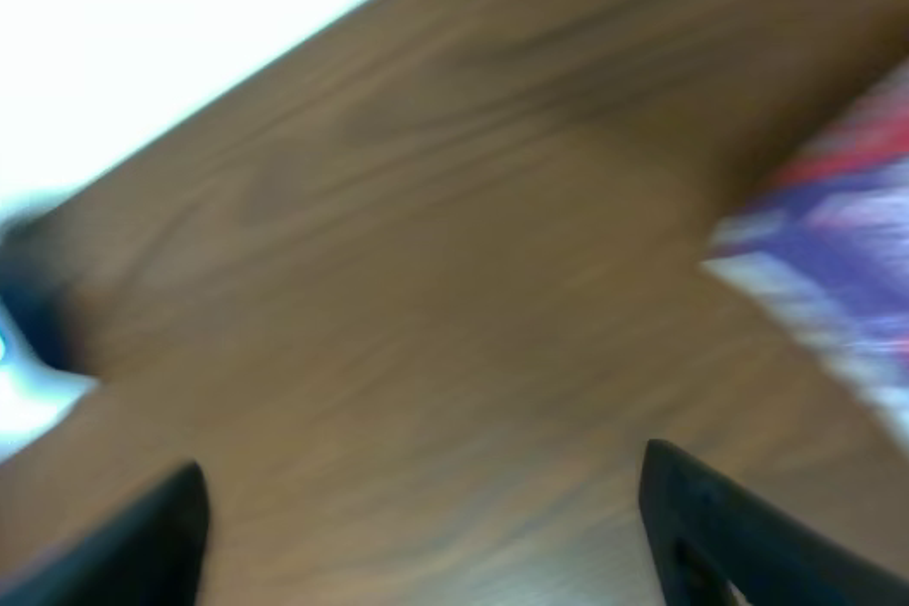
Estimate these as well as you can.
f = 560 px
Query: How far laterally do the gripper fingers have to travel to be aligned with the purple-pink pack? (Unit: cm)
Result: right: 16.5 cm
Query: Give me the range from the camera to the purple-pink pack. (Unit: cm)
Result: approx. 21.2 cm
